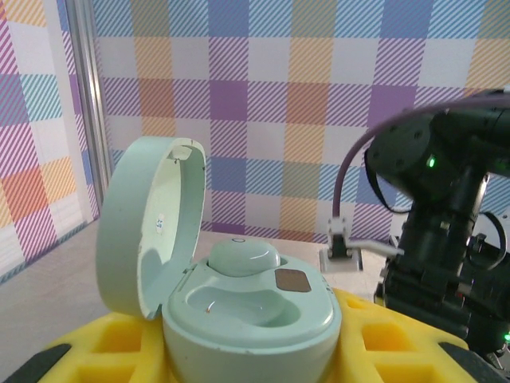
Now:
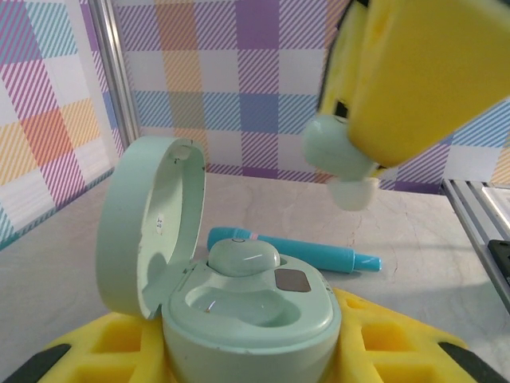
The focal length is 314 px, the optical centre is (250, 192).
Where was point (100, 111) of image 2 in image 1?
[78, 168]
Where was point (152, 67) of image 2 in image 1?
[131, 130]
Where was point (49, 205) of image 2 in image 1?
[18, 260]
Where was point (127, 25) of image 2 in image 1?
[111, 93]
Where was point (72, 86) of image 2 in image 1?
[54, 146]
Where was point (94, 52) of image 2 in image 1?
[77, 115]
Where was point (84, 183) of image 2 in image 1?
[56, 237]
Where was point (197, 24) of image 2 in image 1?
[175, 96]
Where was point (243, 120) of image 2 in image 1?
[214, 180]
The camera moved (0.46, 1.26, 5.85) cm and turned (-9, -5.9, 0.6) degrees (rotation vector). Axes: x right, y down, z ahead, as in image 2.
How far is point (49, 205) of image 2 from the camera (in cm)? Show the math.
Match in image 1: (18, 260)
Lens distortion: small
With the camera's turn undone = (18, 260) rotated by (9, 5.9, -0.6) degrees = (69, 209)
Shift in x = 69 - 49 = 20 px
Pixels from centre = 69 - 250 = -181 px
Depth = (focal length · move right - pixels from centre · move ahead) / shift = (314 · 0.46 - (-181) · 5.85) / 20 = (144.44 - (-1058.85)) / 20 = 1203.29 / 20 = 60.2 cm
